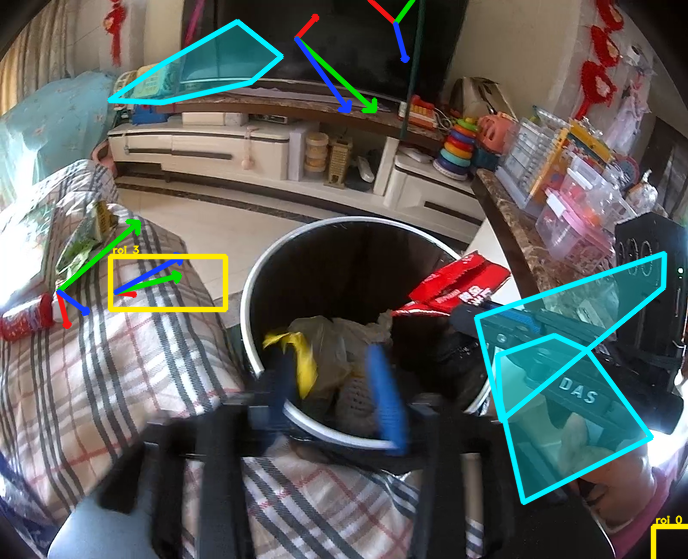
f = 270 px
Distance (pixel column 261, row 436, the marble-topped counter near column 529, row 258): 49.7 centimeters
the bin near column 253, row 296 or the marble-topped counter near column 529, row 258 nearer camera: the bin
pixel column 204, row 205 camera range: 103.1 centimeters
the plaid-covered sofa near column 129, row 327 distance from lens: 15.8 centimeters
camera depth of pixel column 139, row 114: 89.4 centimeters
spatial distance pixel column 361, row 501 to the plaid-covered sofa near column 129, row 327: 20.3 centimeters
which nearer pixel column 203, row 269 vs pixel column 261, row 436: pixel column 261, row 436
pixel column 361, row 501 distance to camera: 12.0 centimeters
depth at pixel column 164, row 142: 93.0 centimeters
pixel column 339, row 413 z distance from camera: 21.1 centimeters
